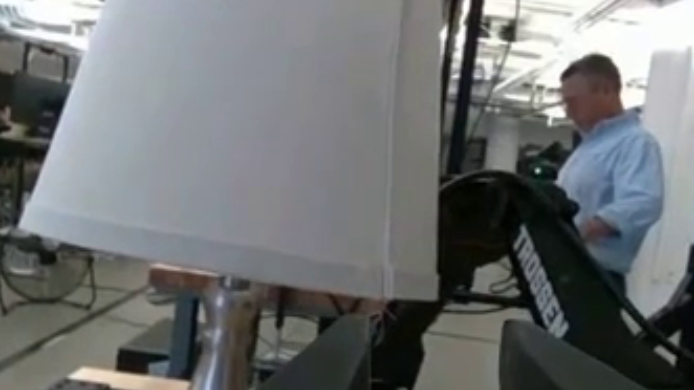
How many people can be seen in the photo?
One
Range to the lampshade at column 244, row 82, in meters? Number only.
0.340
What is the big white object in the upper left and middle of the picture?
It is a lampshade.
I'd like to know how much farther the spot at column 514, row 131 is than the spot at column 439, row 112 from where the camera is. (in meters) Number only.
4.456
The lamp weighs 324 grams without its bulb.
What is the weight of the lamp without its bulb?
324 grams
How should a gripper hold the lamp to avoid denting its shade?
Grip it by the metal base
